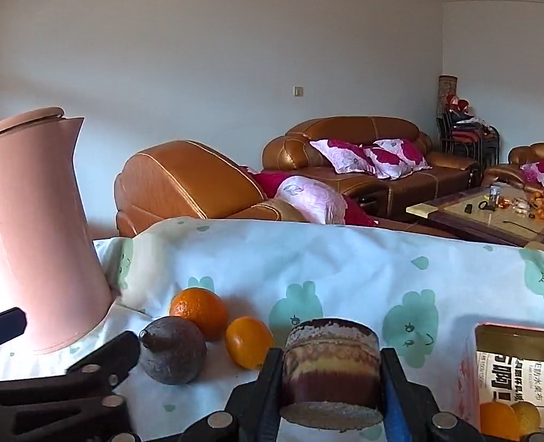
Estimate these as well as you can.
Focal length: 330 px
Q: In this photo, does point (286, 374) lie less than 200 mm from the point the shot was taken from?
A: Yes.
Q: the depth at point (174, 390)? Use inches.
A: The camera is 8.0 in from point (174, 390).
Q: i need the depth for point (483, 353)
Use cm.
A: 18.0 cm from the camera.
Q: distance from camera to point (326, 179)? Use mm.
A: Roughly 2097 mm.
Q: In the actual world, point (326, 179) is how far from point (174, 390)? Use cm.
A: roughly 197.8 cm
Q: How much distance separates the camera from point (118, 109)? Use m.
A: Roughly 1.987 m.
